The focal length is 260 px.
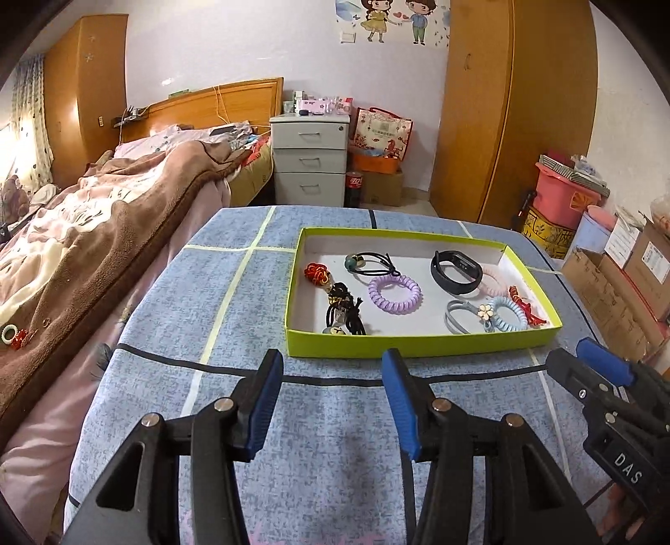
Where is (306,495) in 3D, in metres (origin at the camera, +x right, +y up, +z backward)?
(-0.015, -0.127, -0.121)

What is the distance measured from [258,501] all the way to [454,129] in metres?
1.628

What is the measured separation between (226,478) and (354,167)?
1.598 meters

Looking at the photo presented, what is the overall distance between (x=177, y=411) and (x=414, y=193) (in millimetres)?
1897

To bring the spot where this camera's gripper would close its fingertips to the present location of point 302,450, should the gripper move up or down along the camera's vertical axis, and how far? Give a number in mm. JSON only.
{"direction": "down", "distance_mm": 71}

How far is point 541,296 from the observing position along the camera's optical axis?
22.3cm

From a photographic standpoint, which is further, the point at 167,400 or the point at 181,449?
the point at 167,400

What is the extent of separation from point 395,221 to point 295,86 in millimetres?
1551

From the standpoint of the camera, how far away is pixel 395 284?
267mm

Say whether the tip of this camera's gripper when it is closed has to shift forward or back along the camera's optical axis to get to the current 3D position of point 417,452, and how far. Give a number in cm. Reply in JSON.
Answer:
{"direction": "back", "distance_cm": 6.8}

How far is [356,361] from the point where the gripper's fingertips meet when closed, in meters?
0.074

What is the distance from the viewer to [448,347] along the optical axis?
0.625 ft

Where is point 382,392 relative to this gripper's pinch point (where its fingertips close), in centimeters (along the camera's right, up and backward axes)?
(3.8, -4.2, -4.7)

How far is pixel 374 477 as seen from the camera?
130mm

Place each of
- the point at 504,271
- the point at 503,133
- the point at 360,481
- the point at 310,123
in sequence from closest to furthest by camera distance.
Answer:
the point at 360,481
the point at 504,271
the point at 503,133
the point at 310,123

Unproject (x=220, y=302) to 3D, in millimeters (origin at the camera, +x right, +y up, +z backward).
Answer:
(-108, -13, -237)

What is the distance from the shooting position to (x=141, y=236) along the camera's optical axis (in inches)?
18.44

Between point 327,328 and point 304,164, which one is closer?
point 327,328

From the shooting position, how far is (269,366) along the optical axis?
3.99 inches

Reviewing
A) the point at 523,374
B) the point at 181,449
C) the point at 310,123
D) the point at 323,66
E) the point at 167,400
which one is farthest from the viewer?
the point at 323,66

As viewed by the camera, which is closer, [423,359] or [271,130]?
[423,359]

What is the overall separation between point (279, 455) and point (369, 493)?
6.4 centimetres

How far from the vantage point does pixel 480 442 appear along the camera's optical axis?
61 millimetres

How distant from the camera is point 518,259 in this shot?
0.875 ft

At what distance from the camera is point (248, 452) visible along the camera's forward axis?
2.40 inches

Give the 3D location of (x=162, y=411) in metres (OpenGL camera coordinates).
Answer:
(-0.127, -0.092, -0.147)

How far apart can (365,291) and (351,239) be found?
0.071m
